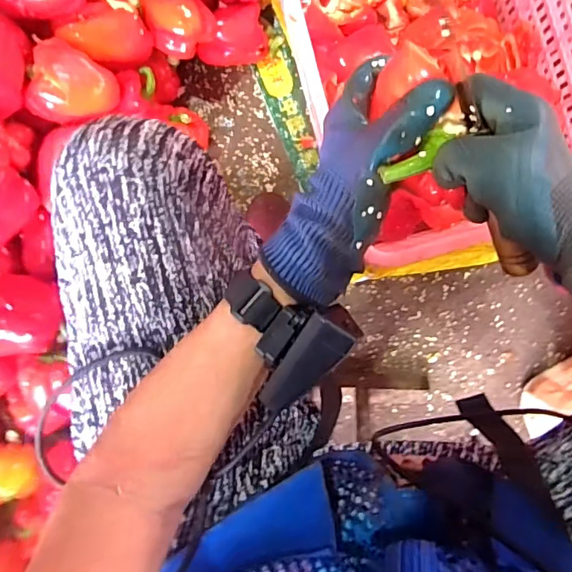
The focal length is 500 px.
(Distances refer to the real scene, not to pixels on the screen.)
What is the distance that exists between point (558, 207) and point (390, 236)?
385 mm

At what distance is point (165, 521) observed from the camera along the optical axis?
34.5 centimetres

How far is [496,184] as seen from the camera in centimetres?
24.4

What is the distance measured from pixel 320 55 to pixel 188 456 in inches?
20.33

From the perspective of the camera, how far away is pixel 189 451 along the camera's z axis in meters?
0.339

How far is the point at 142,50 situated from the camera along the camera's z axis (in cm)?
63.3

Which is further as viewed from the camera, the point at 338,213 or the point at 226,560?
the point at 226,560

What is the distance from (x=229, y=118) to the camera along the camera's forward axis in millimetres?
761

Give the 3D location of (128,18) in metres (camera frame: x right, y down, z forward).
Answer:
(-0.194, -0.337, 0.606)

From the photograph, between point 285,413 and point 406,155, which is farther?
point 285,413

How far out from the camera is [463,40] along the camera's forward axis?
1.930ft

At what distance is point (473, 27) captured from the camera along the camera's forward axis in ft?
1.965

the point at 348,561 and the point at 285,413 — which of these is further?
the point at 285,413

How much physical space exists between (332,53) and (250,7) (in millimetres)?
159

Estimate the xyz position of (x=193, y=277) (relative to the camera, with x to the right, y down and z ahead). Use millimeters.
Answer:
(-63, -12, 381)

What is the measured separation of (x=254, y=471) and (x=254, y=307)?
140 mm

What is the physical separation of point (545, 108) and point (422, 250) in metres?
0.247

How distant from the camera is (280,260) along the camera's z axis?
328 mm

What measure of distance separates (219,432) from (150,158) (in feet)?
0.615

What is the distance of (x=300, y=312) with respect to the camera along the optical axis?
0.317 m

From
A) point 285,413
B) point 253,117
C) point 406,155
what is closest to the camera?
point 406,155

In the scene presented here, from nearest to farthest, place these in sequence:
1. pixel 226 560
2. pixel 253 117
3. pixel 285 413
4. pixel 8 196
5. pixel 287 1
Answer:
1. pixel 226 560
2. pixel 285 413
3. pixel 287 1
4. pixel 8 196
5. pixel 253 117

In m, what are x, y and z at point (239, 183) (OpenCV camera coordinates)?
(-0.067, -0.165, 0.769)
